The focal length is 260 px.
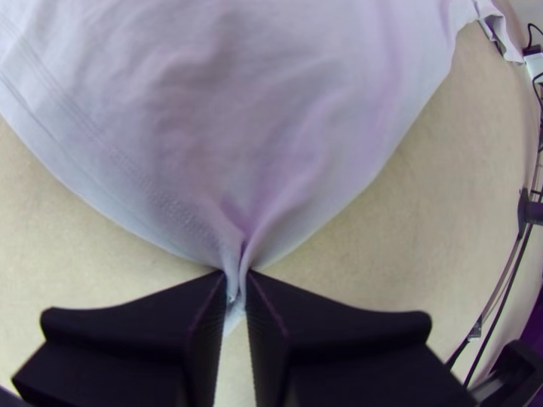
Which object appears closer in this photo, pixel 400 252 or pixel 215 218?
pixel 215 218

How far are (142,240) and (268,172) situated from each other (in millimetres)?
63

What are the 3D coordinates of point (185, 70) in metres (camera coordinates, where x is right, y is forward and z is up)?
(-0.035, 0.097, 0.058)

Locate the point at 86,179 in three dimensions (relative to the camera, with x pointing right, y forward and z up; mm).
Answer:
(-79, 92, 11)

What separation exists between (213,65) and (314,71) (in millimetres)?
49

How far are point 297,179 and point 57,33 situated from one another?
0.481 ft

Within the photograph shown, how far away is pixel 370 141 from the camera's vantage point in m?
0.127

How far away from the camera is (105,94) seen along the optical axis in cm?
9.0

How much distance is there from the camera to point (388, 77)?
129 millimetres

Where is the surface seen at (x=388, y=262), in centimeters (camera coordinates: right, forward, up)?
(7.0, 14.0, -3.4)

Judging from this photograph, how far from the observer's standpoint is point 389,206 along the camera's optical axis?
0.136 metres

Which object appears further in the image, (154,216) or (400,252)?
(400,252)

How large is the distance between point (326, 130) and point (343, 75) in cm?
3.4

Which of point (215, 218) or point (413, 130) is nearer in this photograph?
point (215, 218)

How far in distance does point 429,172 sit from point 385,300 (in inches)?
3.33

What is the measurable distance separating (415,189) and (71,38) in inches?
8.16

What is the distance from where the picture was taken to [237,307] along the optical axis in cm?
11.3

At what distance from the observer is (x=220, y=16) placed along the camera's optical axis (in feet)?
0.321

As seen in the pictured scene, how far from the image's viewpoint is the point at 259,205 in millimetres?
114

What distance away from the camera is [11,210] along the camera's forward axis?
7.9 cm

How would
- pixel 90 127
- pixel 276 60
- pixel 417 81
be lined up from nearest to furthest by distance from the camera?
pixel 90 127
pixel 276 60
pixel 417 81

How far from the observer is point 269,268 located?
0.119m

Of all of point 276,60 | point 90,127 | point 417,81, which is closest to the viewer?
point 90,127
